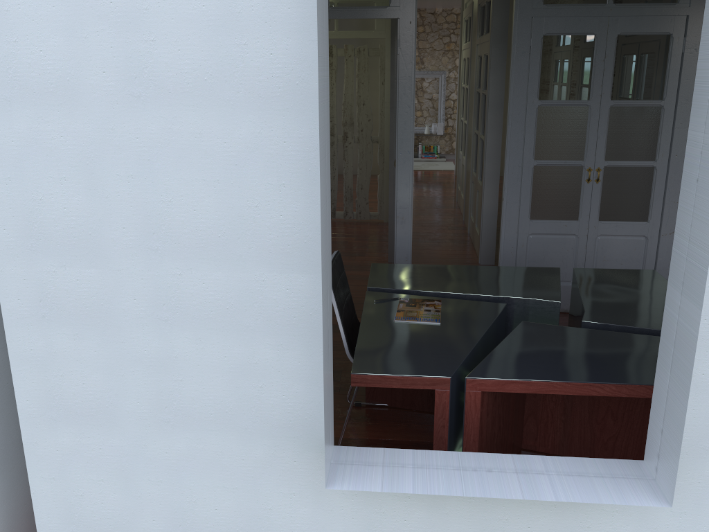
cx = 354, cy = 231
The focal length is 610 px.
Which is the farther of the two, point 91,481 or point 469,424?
point 469,424

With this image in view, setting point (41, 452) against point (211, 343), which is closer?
point (211, 343)

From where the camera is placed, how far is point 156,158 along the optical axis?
1.75m

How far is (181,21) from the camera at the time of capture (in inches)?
64.8

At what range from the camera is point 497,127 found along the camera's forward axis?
5.61 metres

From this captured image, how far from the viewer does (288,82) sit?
166cm

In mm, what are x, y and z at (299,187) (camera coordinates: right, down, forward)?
(-156, -125, 1734)

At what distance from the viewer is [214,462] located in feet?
6.54

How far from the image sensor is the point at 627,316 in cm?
300

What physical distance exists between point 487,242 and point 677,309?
426 centimetres

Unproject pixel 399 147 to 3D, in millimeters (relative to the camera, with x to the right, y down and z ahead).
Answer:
(330, -620, 4536)

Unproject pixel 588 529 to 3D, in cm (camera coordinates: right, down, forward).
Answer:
(74, 94, 194)

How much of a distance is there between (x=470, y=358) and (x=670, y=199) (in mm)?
2677

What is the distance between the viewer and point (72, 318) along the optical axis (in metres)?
1.90

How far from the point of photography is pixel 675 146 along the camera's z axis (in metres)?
4.37

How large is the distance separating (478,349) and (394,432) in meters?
0.77

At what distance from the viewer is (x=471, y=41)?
714 cm

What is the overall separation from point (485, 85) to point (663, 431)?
481 centimetres

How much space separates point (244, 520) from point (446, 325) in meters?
1.28

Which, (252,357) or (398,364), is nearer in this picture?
(252,357)

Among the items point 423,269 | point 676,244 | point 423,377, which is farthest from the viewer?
point 423,269

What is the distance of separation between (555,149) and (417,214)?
3622 millimetres

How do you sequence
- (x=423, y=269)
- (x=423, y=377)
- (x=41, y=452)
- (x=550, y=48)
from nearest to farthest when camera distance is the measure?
(x=41, y=452) < (x=423, y=377) < (x=423, y=269) < (x=550, y=48)
